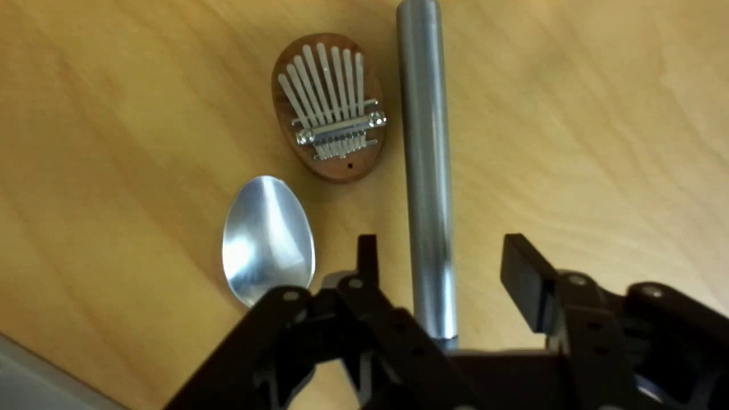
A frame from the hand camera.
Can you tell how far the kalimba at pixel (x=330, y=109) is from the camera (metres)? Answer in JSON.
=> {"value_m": 0.196}
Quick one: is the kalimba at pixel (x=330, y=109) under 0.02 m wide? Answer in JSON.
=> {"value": false}
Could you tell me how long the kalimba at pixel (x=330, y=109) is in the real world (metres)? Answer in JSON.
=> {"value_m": 0.071}
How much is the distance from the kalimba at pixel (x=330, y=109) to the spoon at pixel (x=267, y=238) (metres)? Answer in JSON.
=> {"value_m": 0.067}
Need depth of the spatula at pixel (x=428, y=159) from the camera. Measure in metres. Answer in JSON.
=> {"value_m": 0.180}
